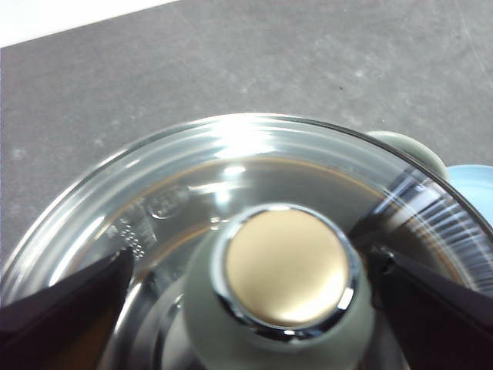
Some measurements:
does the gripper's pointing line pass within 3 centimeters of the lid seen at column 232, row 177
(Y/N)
Y
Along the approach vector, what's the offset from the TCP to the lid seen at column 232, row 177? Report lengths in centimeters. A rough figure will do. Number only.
9
